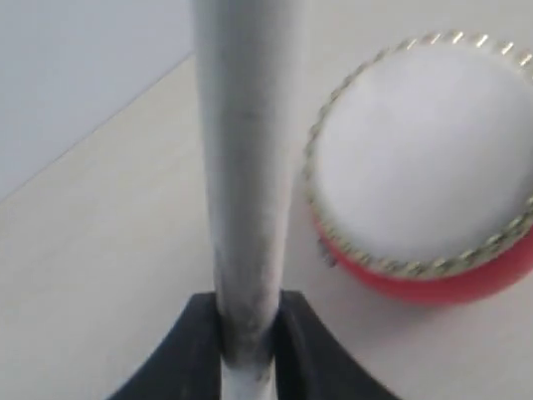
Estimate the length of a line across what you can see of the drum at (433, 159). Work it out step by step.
Actual size ≈ 14.2 cm
Opposite edges: (433, 34), (433, 301)
Size in pixels = 301 - 34 = 267 px
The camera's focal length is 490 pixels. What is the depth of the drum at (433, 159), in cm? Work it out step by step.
Distance = focal length × actual size / size in pixels = 490 × 14.2 / 267 = 26.1 cm
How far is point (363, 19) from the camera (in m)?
0.405
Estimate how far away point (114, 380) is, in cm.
42.3
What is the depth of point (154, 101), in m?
0.502
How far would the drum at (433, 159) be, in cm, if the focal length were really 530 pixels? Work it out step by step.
Distance = focal length × actual size / size in pixels = 530 × 14.2 / 267 = 28.2 cm
